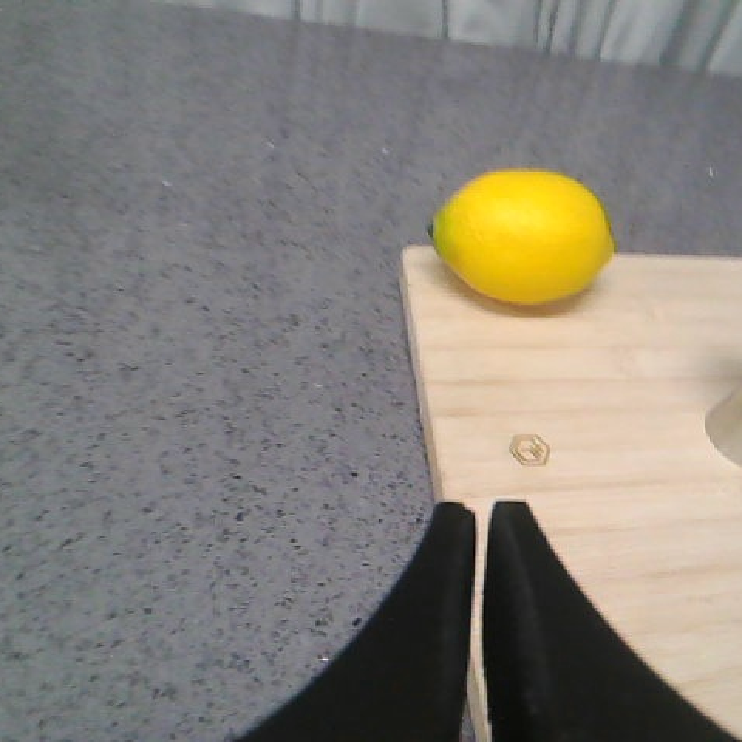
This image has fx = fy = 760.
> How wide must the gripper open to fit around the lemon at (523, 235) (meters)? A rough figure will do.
I'd estimate 0.07 m.
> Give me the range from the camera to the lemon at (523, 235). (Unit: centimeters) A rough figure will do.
The camera is 35 cm from the lemon at (523, 235).
